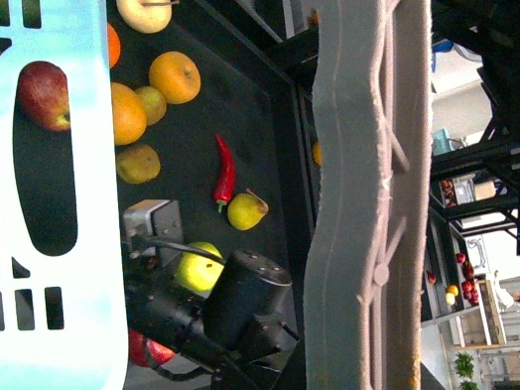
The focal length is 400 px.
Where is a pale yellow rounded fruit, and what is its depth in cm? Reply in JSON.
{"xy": [138, 166], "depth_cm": 56.1}
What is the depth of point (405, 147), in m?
0.07
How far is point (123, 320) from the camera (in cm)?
23.3
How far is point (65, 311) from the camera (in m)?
0.23
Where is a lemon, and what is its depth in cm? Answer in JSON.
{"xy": [197, 273], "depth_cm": 59.1}
